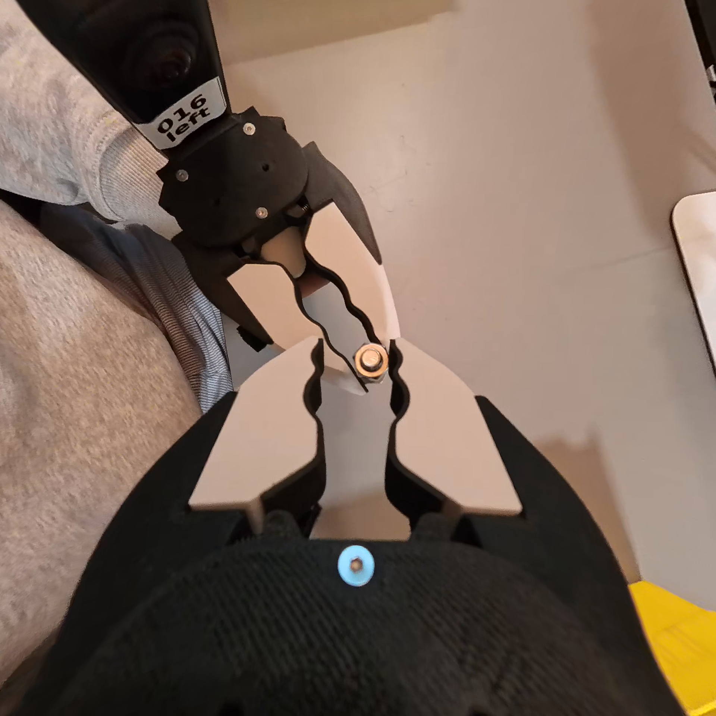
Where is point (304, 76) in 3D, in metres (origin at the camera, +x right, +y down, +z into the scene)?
(-0.054, -0.282, 0.301)

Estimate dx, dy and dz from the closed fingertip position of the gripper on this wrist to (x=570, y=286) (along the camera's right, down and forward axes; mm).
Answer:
(219, -66, 163)

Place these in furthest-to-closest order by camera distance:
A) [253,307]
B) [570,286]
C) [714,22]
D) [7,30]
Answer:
[714,22]
[570,286]
[7,30]
[253,307]

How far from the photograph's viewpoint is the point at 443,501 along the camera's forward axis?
65mm

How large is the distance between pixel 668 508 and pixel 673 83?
1.535 ft

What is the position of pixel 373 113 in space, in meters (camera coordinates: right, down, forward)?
(0.016, -0.249, 0.305)

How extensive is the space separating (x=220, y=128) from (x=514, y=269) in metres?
0.28

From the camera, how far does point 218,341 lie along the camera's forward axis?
35.7 centimetres

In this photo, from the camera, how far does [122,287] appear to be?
0.32 metres

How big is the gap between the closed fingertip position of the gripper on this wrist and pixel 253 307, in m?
0.06

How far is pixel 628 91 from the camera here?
0.34m

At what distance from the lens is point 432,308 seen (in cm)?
29.2

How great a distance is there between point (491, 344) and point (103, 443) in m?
0.34

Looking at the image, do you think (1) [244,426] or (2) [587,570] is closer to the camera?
(2) [587,570]

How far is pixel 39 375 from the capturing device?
212 mm

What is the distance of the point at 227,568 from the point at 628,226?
449 mm

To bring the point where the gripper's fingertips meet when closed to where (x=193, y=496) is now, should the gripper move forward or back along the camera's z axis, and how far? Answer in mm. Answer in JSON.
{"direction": "back", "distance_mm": 81}

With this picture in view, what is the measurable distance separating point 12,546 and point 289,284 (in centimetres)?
20.6

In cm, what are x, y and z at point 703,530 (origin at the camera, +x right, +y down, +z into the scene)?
(34.1, 17.0, 29.6)

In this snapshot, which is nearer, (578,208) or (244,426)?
(244,426)

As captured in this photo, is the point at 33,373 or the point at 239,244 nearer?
the point at 239,244

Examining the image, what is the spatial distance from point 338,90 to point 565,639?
0.41m

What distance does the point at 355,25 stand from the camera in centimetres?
31.2

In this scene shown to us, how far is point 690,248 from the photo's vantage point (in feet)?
1.06

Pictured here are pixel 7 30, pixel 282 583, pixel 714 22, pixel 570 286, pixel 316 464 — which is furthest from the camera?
pixel 714 22

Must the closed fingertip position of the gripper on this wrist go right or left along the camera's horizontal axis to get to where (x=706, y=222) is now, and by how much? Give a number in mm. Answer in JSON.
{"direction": "right", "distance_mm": 379}

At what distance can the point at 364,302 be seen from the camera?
158 mm
